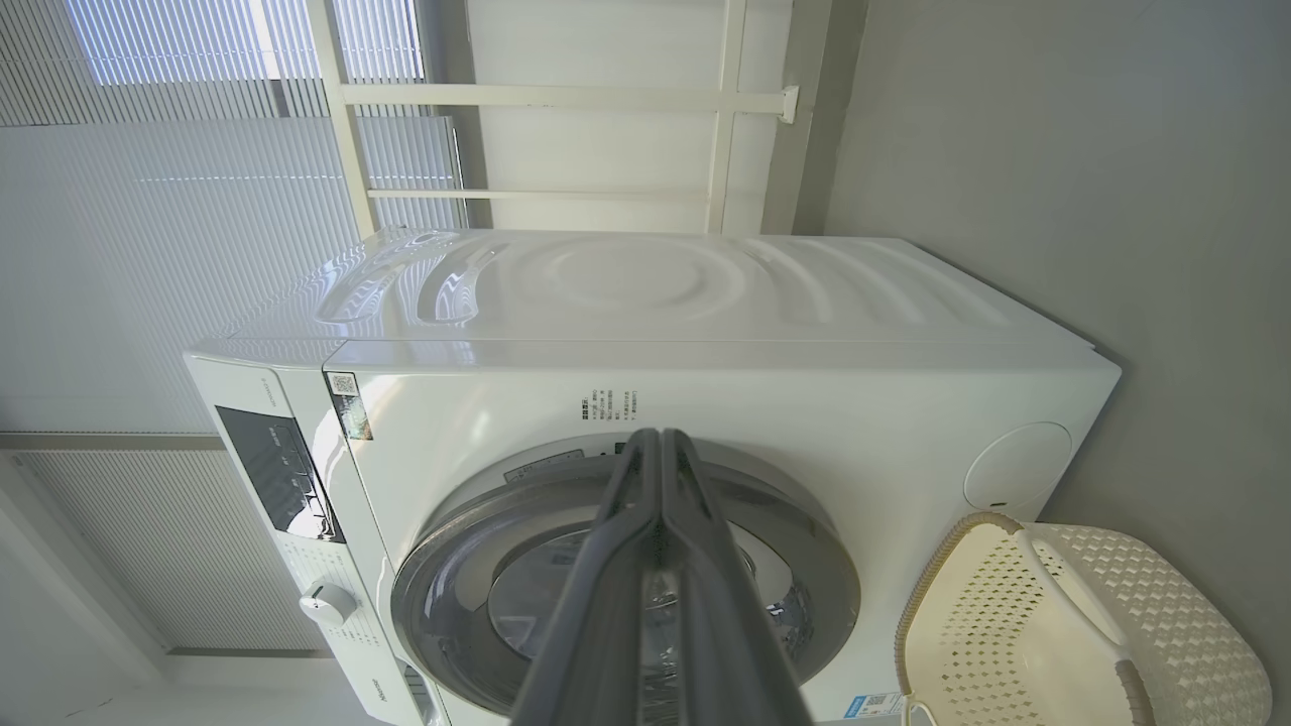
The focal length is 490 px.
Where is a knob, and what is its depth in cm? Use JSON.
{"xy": [329, 603], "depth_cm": 50.2}
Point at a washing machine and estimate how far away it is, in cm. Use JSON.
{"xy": [432, 391], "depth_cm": 37.9}
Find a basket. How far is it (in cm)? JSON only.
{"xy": [1060, 633], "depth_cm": 48.8}
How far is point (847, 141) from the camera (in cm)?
90.3
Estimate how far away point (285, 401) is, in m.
0.385
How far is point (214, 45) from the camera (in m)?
0.924
